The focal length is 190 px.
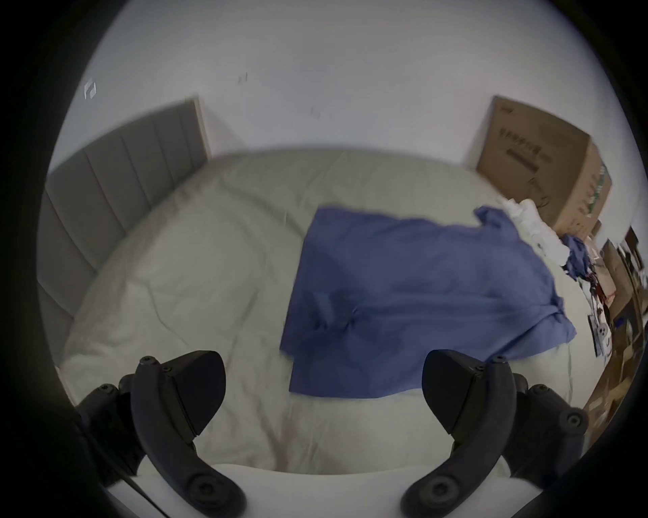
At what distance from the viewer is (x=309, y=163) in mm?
663

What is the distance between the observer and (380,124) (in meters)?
0.727

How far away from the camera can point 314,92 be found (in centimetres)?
63.1

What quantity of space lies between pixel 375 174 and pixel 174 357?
2.273 ft

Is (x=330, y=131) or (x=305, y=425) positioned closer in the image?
(x=305, y=425)

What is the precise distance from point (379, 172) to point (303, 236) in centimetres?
41.9

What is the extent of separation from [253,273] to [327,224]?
0.180 m

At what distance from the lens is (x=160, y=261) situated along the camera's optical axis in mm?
328

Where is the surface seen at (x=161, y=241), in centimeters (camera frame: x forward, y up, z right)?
(37.8, 4.8, -42.4)

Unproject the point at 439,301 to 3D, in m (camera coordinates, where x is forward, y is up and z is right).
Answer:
(0.262, -0.065, 0.180)

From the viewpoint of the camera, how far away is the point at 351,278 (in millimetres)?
295

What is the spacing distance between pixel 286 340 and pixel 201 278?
19.6 centimetres

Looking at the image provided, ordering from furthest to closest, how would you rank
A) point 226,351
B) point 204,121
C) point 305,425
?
point 204,121 → point 226,351 → point 305,425

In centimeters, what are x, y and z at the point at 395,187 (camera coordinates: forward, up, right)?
(52.4, 21.7, 21.1)

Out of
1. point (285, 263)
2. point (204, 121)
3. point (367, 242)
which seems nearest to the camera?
point (285, 263)

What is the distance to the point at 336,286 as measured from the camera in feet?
0.939

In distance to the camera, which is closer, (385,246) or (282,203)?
(385,246)

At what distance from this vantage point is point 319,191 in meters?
0.496

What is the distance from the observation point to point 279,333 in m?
0.235

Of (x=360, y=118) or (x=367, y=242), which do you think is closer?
(x=367, y=242)

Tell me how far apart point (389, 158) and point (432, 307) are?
71.4 centimetres

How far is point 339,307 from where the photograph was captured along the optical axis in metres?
0.261

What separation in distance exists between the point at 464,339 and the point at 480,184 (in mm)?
784
